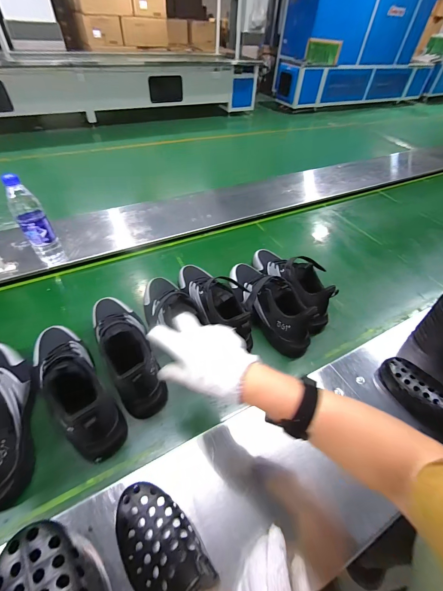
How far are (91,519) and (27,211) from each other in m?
0.629

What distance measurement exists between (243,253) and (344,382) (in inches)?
19.47

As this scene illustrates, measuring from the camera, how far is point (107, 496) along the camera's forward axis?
1.305 feet

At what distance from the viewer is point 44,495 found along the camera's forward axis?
1.390ft

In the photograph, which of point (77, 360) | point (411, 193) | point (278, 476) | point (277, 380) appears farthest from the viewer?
point (411, 193)

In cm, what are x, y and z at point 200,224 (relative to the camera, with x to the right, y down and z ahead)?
(-7.5, -25.4, 95.1)

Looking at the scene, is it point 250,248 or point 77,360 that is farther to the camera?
point 250,248

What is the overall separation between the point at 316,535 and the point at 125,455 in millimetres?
386

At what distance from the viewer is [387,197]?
128.9cm

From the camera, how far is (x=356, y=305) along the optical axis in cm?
73.5

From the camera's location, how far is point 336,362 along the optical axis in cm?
56.9

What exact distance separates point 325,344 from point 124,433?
0.476 m

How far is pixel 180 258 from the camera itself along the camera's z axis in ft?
2.718

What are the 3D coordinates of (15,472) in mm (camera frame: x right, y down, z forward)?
(-315, 271, 405)

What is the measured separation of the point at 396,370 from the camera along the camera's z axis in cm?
52.5

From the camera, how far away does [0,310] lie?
2.289 feet

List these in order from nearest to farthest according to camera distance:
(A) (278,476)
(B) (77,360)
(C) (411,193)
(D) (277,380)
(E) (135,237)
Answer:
(D) (277,380), (B) (77,360), (A) (278,476), (E) (135,237), (C) (411,193)

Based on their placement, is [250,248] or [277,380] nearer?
[277,380]

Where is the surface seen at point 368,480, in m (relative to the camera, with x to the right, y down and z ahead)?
(0.161, 0.203, 0.290)

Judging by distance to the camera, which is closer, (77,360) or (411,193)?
(77,360)

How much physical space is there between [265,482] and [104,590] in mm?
343

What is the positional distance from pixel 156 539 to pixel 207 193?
103.0cm

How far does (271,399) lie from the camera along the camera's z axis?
12.60 inches
